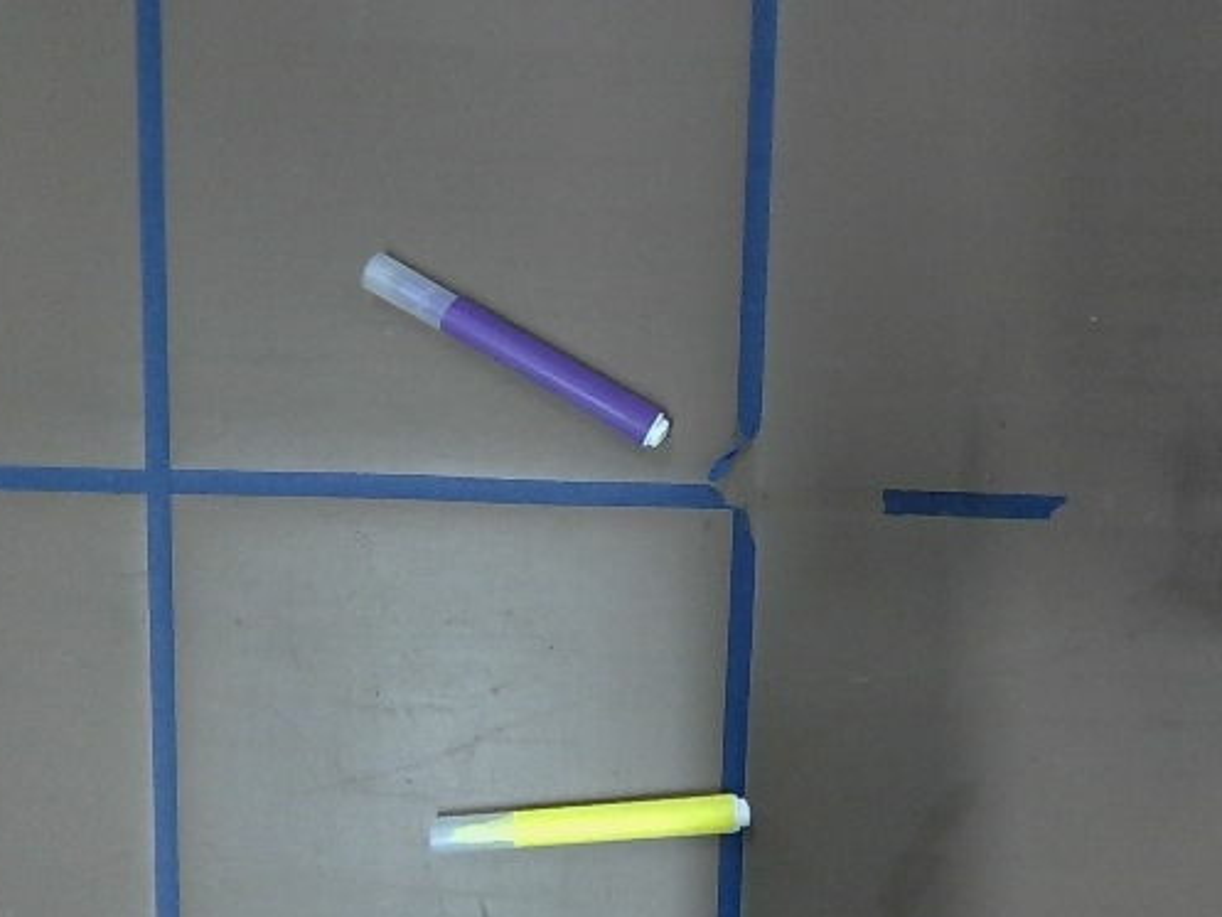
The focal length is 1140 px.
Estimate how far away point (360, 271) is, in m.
0.455
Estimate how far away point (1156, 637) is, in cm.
47.0
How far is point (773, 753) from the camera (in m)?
0.477
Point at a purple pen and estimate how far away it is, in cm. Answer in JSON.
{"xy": [515, 352], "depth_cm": 45.0}
